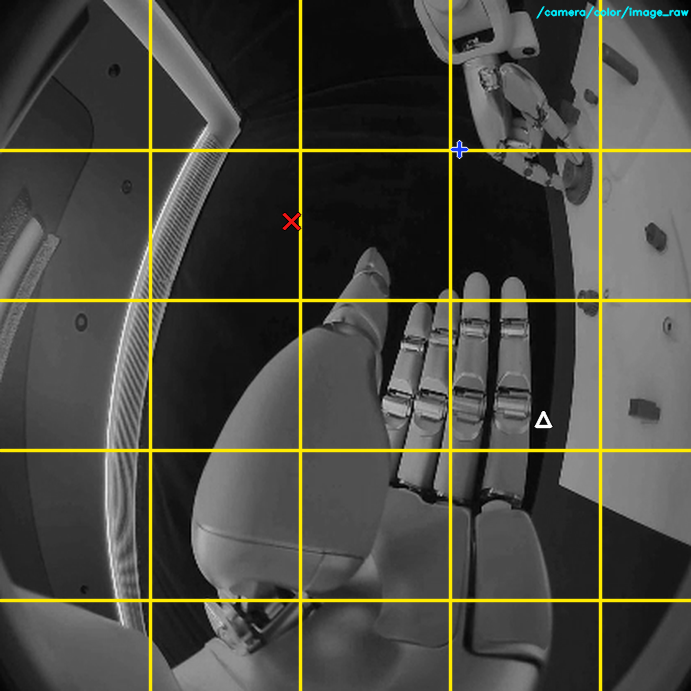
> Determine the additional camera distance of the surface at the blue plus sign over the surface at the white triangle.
About 24.8 centimetres
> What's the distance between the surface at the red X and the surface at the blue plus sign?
About 68.5 centimetres
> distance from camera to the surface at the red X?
About 80.4 centimetres
